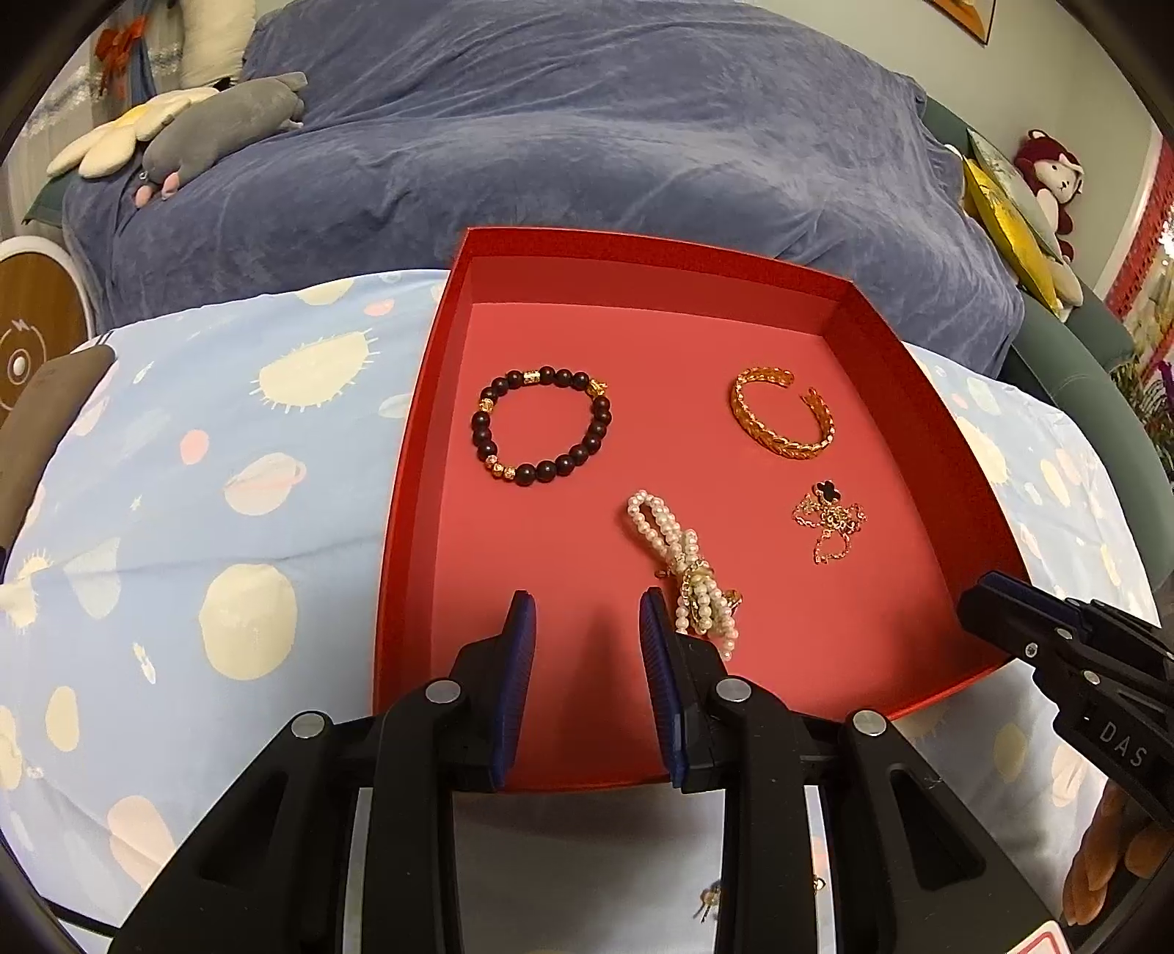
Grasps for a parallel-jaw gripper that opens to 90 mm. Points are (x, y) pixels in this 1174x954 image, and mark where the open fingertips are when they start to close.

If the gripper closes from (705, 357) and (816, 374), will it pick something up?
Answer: No

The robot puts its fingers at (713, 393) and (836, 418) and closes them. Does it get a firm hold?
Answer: Yes

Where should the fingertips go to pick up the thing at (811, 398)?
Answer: [[718, 369], [847, 451]]

